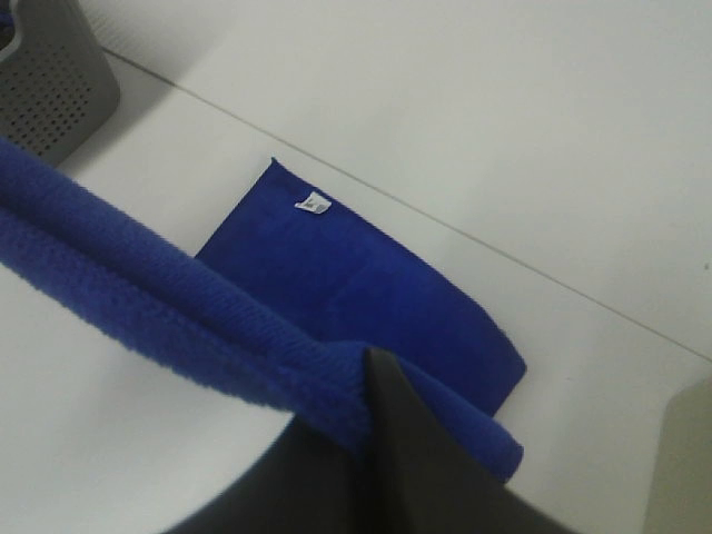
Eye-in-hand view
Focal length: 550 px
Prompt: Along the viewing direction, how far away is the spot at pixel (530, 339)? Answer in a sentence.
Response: From where the picture was taken, the spot at pixel (530, 339) is about 462 mm away.

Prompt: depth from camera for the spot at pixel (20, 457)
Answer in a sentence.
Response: The depth at the spot at pixel (20, 457) is 415 mm.

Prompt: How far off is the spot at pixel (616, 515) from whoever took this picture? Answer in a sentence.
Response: Measured from the camera, the spot at pixel (616, 515) is 420 mm away.

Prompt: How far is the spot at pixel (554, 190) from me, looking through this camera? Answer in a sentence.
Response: The photo places the spot at pixel (554, 190) at a depth of 505 mm.

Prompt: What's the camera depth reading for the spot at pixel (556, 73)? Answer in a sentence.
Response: Along the camera's viewing axis, the spot at pixel (556, 73) is 552 mm out.

